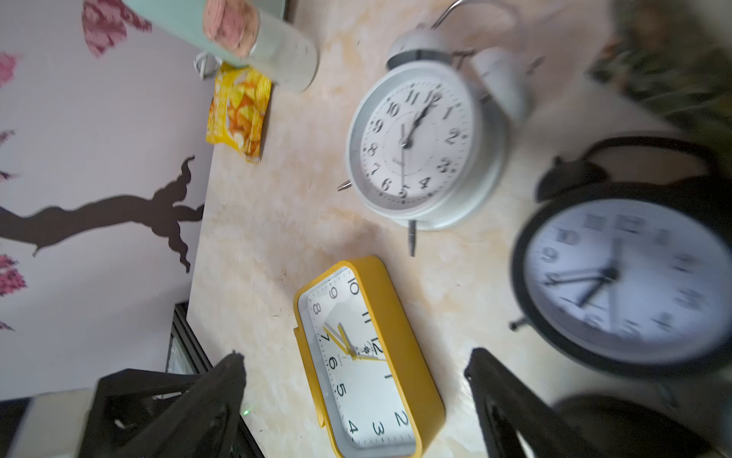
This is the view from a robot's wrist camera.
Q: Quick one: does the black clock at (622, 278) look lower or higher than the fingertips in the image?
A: In the image, the black clock at (622, 278) appears higher than the fingertips.
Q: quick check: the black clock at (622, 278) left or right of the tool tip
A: Right, as far as I can tell.
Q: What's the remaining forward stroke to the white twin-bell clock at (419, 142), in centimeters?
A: Around 11.8 centimeters forward.
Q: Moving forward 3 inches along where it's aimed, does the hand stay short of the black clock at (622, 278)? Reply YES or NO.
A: NO.
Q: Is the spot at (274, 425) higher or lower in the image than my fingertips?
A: In the image, the spot at (274, 425) appears lower than the fingertips.
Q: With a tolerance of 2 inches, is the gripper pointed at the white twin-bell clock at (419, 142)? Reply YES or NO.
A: NO.
